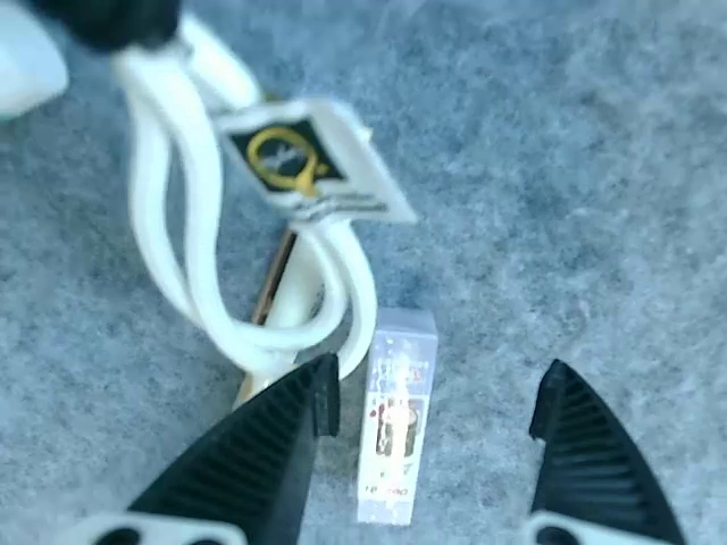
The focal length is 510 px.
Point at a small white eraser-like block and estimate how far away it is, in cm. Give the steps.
Location: (402, 354)
Endpoints: (363, 413), (426, 419)
Span in pixels = sqrt((426 - 363)**2 + (419 - 413)**2) = 63 px
Actual span ~ 1.6 cm
Distance = focal length * actual span / span in pixels = 510 * 1.6 / 63 = 13.0 cm
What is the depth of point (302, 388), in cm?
11.5
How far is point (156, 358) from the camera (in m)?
0.141
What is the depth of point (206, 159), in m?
0.083
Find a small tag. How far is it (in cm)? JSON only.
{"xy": [311, 159], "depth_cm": 8.3}
